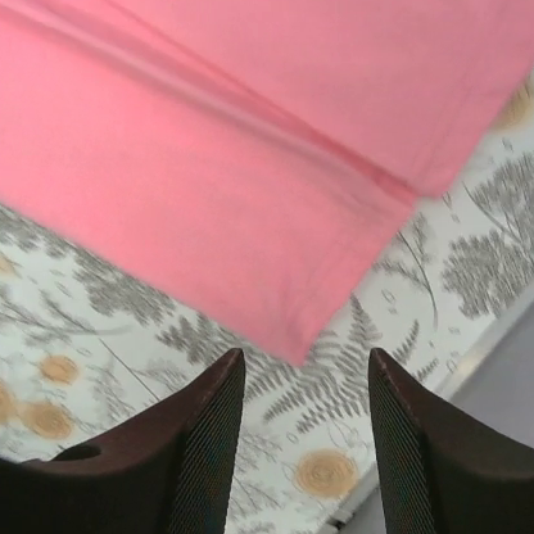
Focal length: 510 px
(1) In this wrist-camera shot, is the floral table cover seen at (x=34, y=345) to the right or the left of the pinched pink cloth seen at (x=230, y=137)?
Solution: left
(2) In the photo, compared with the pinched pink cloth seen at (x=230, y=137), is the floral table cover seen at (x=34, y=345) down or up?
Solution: down
